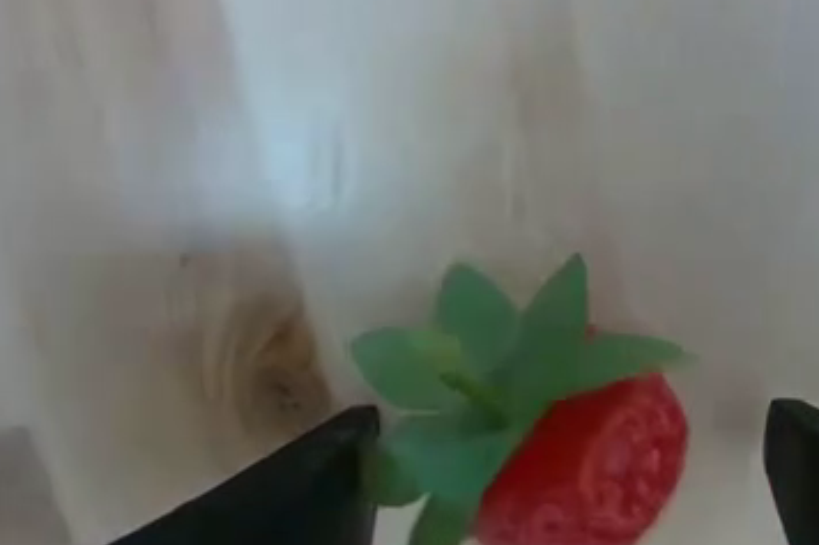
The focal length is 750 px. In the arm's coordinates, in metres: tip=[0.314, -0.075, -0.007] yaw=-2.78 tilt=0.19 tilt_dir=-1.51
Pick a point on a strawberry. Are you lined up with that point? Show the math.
Strawberry: at (548, 449)
Going straight down, the gripper lands at: (568, 436)
Gap right in the picture ≈ -0.004 m
Gap up in the picture ≈ 0.001 m
Picture right, in the arm's axes = (cos(yaw), sin(yaw)) = (cos(-2.78), sin(-2.78)) = (-0.935, -0.354)
Picture up, in the arm's axes = (-sin(yaw), cos(yaw)) = (0.354, -0.935)
Move = gap right × picture right + gap up × picture up = -0.004 × (-0.935, -0.354) + 0.001 × (0.354, -0.935) = (0.004, 0.000) m
New position = tip + move = (0.314, -0.075) + (0.004, 0.000) = (0.318, -0.075) m
Length of the move = √(0.004² + 0.000²) = 0.004 m
Lined up (within 0.02 m)? 0.004 < 0.02, so yes
